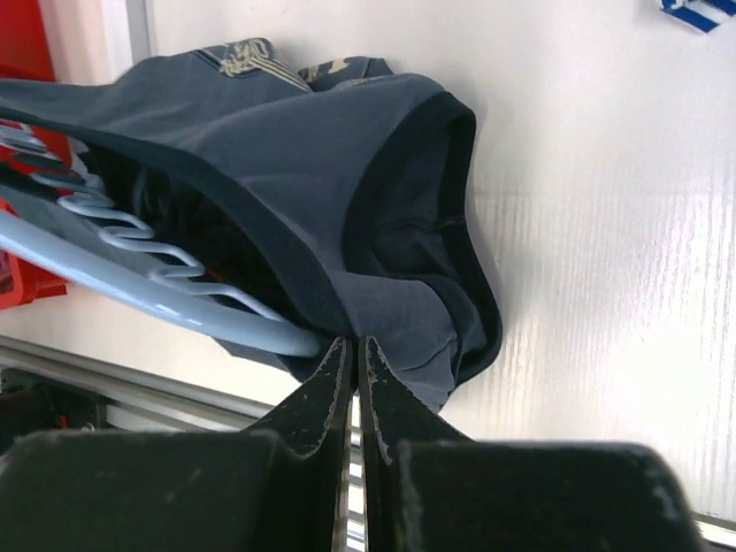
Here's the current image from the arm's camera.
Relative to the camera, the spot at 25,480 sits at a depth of 3 centimeters.
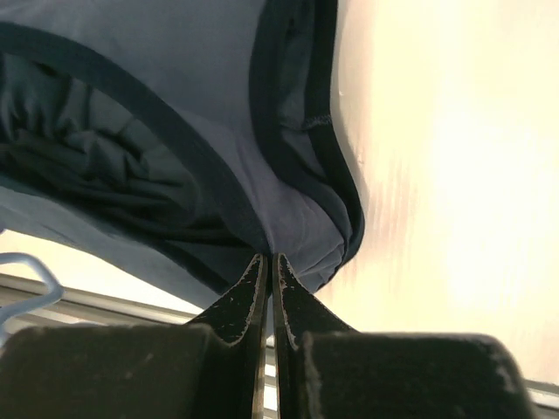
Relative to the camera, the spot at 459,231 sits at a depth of 21 centimeters.
